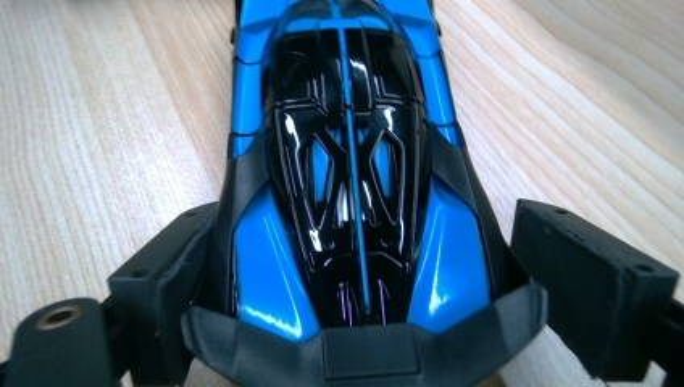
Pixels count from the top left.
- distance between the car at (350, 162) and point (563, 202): 8.0cm.
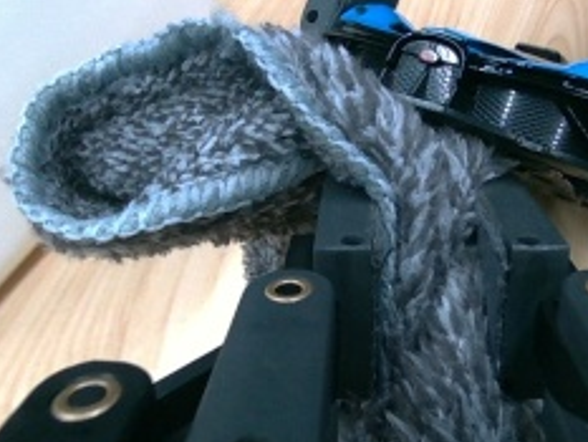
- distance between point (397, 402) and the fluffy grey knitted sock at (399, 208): 3.0cm.
